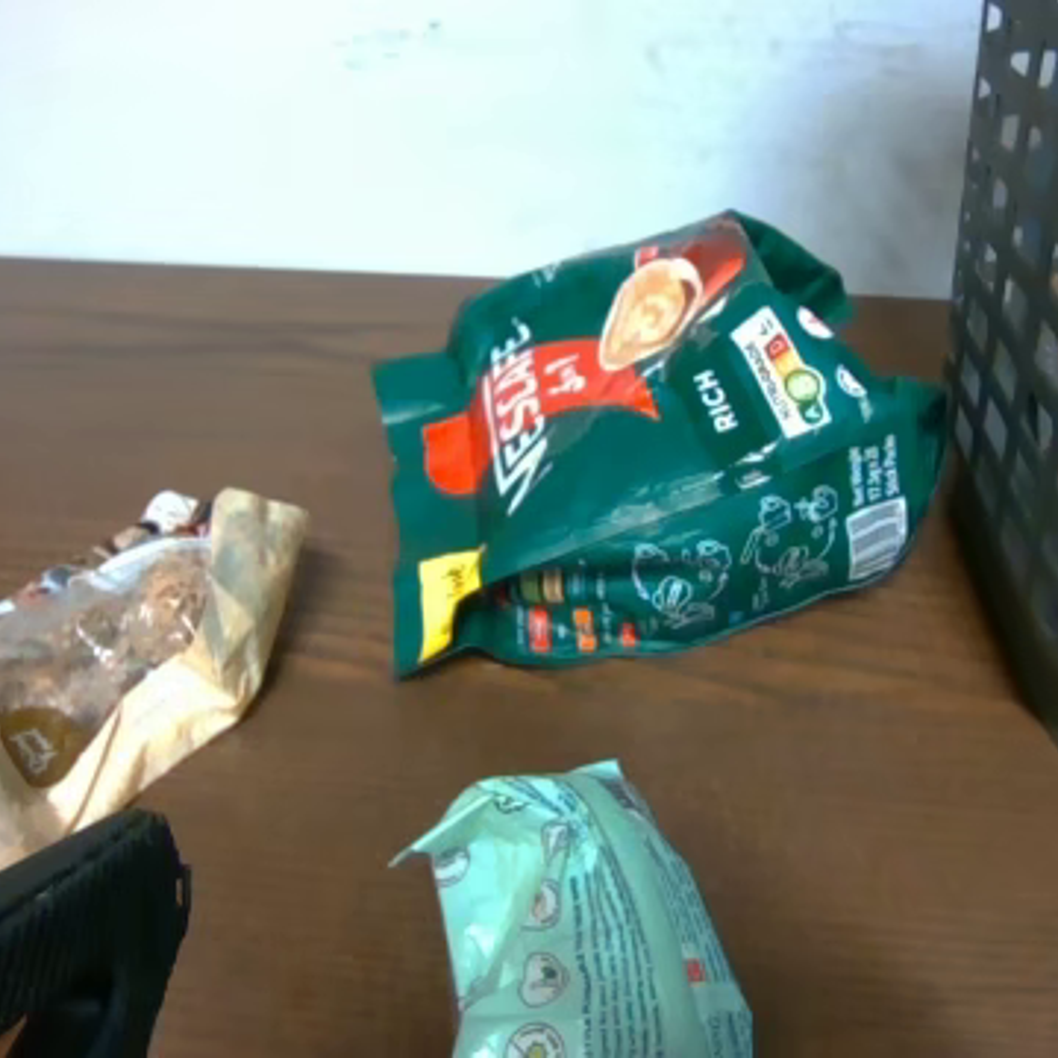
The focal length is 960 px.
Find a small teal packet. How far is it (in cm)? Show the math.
Pixel: (592, 974)
Edge pixels: (452, 969), (697, 893)
Apparent size = √((697 − 452)² + (969 − 893)²) = 257 px
True size ≈ 5.9 cm
Distance from the camera = focal length × true size / apparent size = 960 × 5.9 / 257 = 22.0 cm
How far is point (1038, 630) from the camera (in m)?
0.302
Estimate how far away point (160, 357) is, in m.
0.517
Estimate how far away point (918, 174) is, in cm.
56.1
